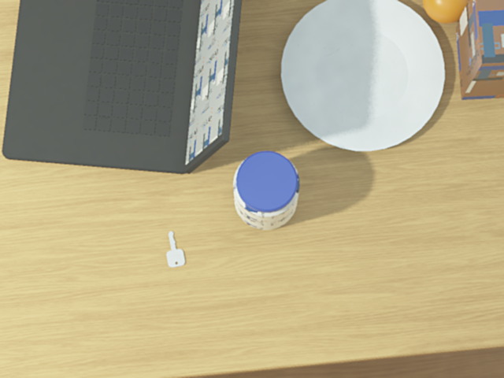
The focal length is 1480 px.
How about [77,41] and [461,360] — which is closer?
[77,41]

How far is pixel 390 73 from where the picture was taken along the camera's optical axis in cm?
191.6

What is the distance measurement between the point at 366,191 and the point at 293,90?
0.16m

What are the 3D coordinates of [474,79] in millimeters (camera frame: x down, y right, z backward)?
(-134, 272, -1812)

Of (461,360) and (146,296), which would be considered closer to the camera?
(146,296)

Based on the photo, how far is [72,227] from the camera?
1882mm

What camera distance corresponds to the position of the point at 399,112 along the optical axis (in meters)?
1.90

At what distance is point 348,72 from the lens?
1.92 meters

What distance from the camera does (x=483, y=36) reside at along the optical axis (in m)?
1.75

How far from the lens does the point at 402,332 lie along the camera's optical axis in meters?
1.86

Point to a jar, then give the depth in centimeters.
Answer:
[266,190], 176.4 centimeters

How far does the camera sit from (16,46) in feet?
6.28

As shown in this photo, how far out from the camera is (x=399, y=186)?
74.51 inches

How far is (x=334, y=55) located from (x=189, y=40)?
0.19 meters

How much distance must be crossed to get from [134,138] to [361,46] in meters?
0.32

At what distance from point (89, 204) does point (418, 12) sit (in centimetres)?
49.5

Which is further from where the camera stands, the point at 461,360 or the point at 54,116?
the point at 461,360

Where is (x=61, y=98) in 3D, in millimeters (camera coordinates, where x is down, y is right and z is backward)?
(-116, -245, -1901)
